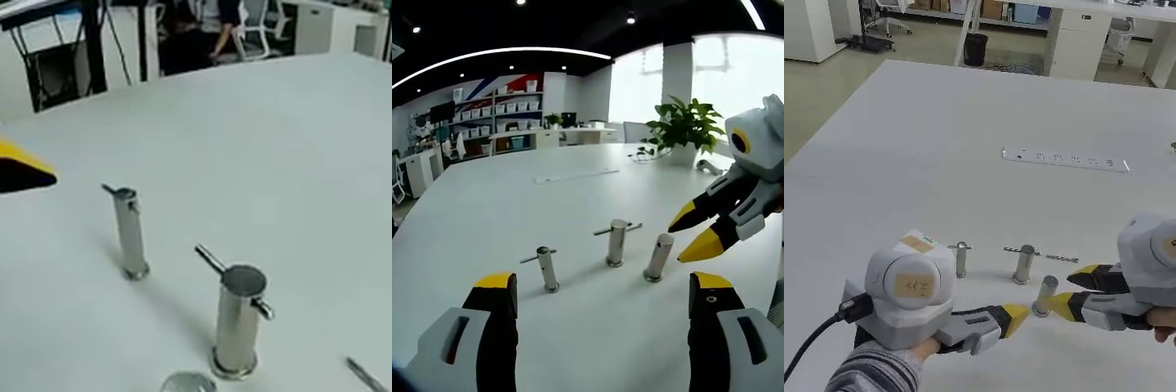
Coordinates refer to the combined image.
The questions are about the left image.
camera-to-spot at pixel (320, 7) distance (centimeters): 302.6
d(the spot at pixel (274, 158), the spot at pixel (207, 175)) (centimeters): 7.9
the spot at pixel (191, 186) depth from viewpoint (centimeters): 34.5
